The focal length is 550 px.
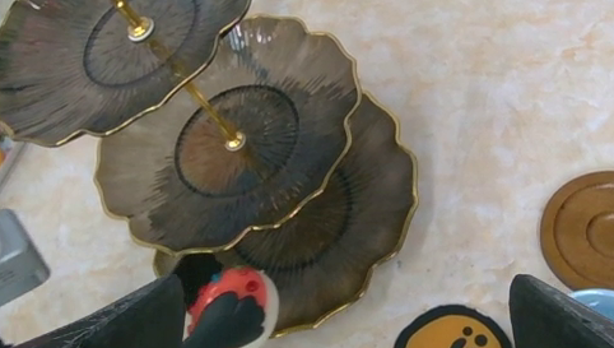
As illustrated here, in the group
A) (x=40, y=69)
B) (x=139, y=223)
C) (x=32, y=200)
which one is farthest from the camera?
(x=32, y=200)

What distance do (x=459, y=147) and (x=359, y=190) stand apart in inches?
3.99

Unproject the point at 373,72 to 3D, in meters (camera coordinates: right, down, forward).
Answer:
(0.070, -0.104, 0.572)

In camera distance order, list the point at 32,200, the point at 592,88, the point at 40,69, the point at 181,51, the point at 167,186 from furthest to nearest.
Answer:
the point at 32,200, the point at 592,88, the point at 167,186, the point at 40,69, the point at 181,51

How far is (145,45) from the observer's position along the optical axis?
32.4 centimetres

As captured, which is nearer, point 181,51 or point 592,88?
point 181,51

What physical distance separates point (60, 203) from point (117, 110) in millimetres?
372

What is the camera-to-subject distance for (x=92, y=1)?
0.351 m

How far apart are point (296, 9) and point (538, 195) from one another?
0.358m

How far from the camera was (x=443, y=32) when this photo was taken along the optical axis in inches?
22.36

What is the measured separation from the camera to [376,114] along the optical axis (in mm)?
504

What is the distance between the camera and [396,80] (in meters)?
0.556

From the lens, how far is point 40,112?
30.8 centimetres

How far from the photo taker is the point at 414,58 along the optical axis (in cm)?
56.3

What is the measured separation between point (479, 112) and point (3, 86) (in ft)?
1.236

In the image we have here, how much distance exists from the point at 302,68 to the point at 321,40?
0.025 m

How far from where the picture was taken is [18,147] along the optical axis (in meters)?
0.677

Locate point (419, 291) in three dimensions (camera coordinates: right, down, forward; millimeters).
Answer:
(93, 96, 441)

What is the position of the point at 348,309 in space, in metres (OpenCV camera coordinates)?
(0.035, 0.113, 0.453)

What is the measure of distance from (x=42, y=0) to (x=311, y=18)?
340 mm

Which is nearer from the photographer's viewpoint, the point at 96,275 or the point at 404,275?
the point at 404,275

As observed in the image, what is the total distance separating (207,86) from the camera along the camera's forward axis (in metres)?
0.452

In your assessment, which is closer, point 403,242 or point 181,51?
point 181,51
